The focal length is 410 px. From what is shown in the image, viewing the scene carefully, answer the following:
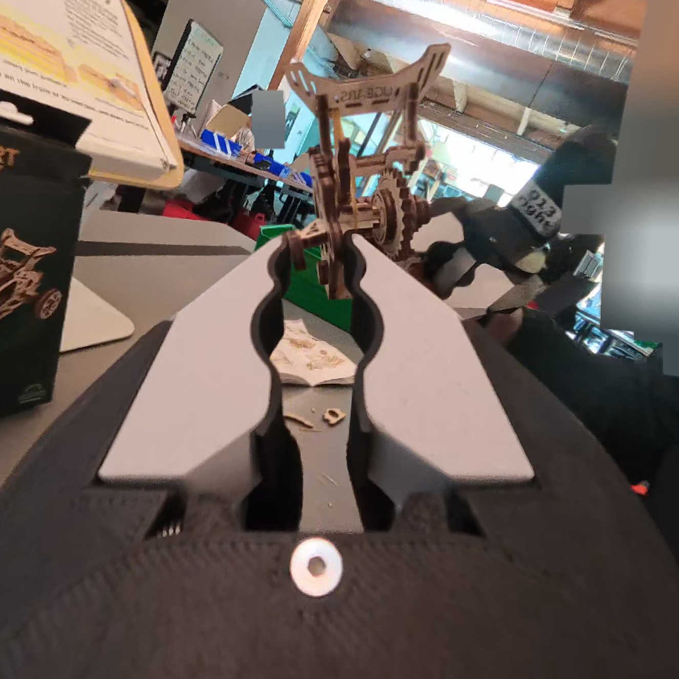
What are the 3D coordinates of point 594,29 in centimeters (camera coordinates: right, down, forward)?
(219.9, -268.1, 331.8)

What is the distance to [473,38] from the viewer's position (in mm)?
3837

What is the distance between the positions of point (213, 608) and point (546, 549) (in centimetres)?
4.3

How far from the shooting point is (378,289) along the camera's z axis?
0.103m

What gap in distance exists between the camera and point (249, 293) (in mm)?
101

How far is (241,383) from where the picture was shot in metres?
0.079

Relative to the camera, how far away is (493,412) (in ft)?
0.251

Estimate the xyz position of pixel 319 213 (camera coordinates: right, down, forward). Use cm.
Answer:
(-0.8, -4.9, 15.1)

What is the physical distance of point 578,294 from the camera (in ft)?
7.875

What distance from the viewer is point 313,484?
14.71 inches

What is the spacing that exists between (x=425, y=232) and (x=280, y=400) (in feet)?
0.755

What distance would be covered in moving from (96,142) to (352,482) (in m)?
0.370

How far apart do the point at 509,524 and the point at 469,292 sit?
22.0 cm

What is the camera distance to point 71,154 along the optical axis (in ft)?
0.790

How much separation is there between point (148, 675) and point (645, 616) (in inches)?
2.19

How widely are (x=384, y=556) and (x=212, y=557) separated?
2.1 centimetres

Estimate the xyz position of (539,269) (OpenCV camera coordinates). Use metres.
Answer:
(0.145, -0.053, 0.302)

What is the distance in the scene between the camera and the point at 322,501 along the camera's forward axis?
0.361 m
